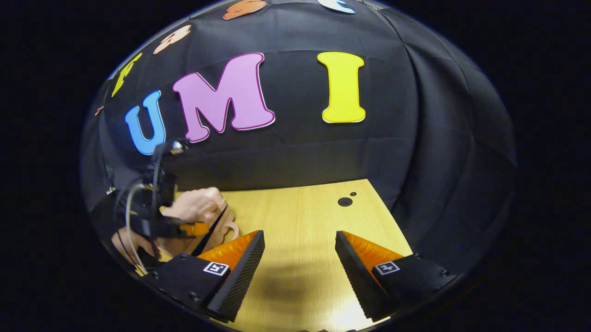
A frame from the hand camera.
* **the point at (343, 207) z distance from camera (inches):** 19.6
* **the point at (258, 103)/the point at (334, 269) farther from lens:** point at (258, 103)
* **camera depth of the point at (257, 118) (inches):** 17.5
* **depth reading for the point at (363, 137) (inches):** 20.1
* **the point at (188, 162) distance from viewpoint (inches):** 20.7
